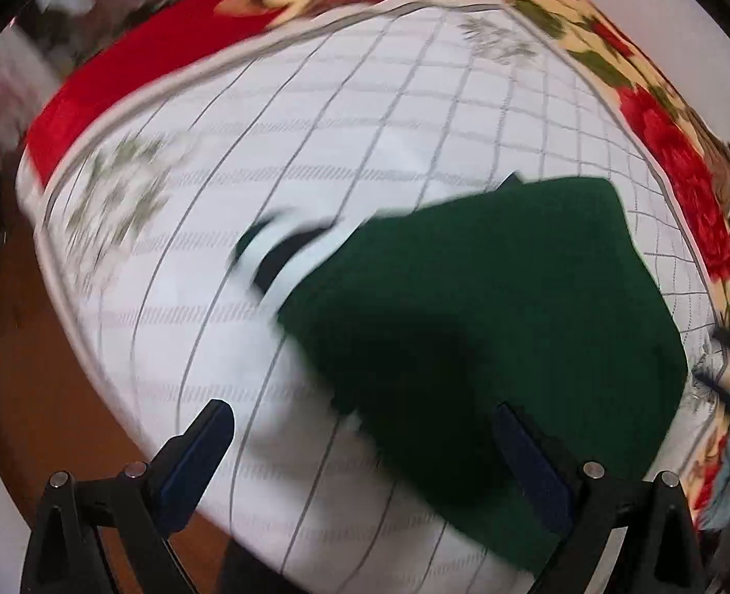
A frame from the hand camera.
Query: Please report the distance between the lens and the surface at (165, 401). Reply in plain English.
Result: The surface at (165, 401) sits about 18.8 centimeters away.
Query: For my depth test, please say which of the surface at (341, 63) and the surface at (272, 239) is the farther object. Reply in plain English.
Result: The surface at (341, 63), by depth.
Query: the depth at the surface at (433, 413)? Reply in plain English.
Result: 17.8 centimeters.
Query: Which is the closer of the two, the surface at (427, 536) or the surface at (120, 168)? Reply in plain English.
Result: Looks like the surface at (427, 536).
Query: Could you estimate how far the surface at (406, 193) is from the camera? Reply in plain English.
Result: Its depth is about 22.8 centimeters.
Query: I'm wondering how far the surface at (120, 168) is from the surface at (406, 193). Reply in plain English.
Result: 26.0 centimeters
